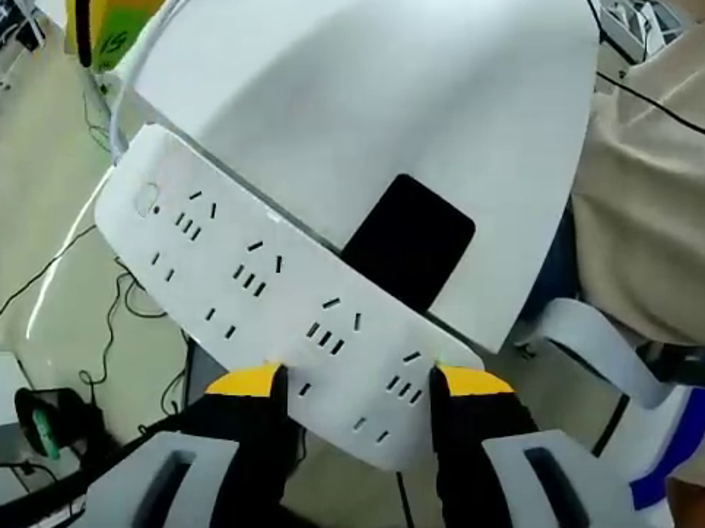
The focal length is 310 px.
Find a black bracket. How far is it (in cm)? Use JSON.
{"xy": [409, 238], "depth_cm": 14.7}
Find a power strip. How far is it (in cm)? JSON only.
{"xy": [289, 299], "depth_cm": 12.7}
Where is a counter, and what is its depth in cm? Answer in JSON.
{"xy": [406, 51], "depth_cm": 18.0}
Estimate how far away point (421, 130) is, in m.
0.164
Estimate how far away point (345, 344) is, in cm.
12.3
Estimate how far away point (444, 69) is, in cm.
17.8
